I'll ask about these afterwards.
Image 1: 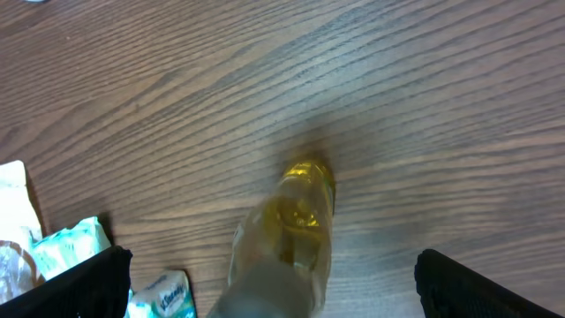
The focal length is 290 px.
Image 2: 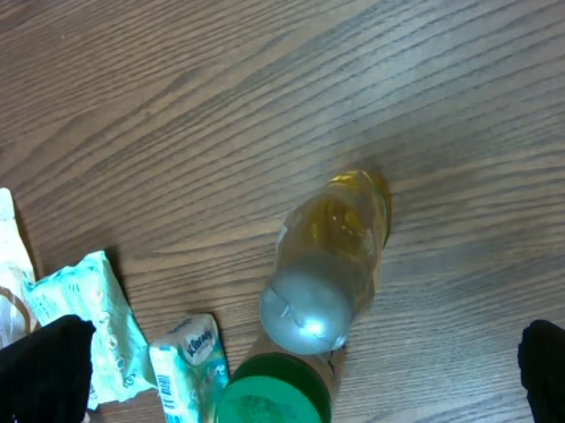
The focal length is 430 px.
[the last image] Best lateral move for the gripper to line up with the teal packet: left.
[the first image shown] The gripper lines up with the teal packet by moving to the left.
